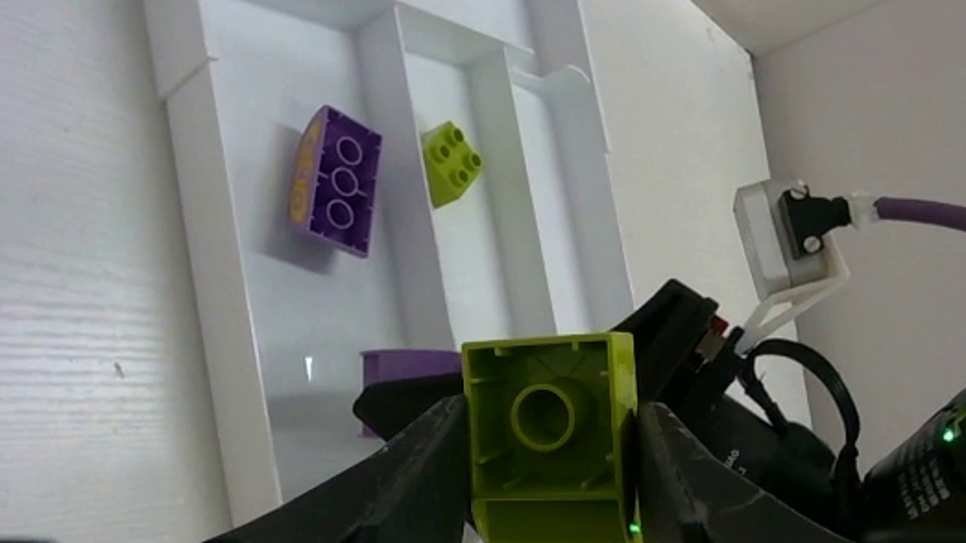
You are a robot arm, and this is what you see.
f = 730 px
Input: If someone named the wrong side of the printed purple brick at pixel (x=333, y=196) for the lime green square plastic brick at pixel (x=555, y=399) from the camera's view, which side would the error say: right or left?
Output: left
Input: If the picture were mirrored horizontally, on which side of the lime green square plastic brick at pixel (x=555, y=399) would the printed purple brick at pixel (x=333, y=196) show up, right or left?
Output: right
